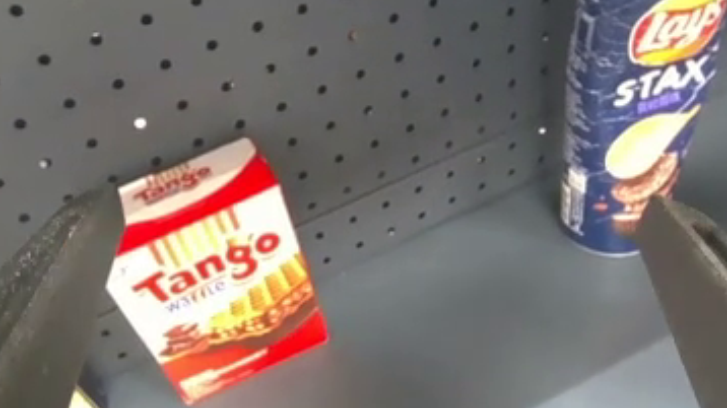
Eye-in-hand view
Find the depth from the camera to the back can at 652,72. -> 14.2 in.
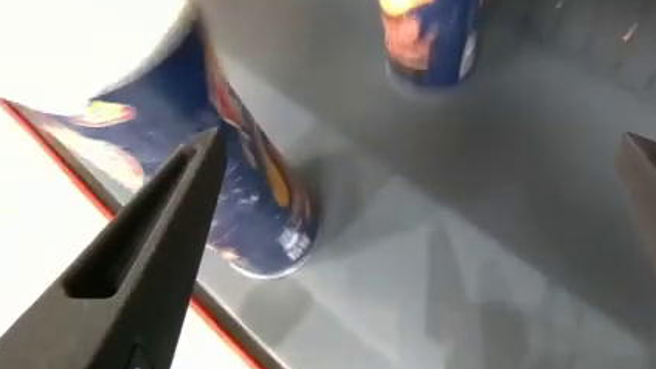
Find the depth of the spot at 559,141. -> 13.6 in.
